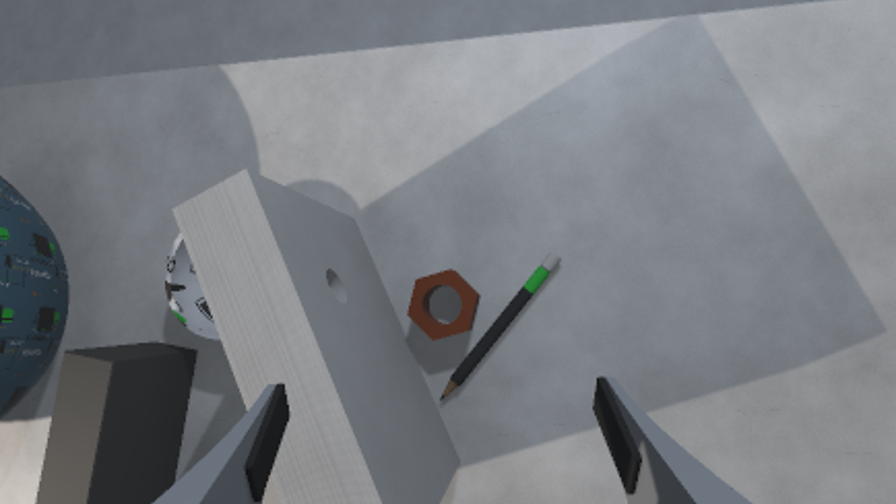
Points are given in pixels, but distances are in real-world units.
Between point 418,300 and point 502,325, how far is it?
about 54 mm

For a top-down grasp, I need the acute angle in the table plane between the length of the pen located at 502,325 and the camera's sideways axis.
about 51 degrees

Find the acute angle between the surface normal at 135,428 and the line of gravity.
about 90 degrees

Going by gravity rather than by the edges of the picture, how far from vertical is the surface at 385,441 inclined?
about 0 degrees

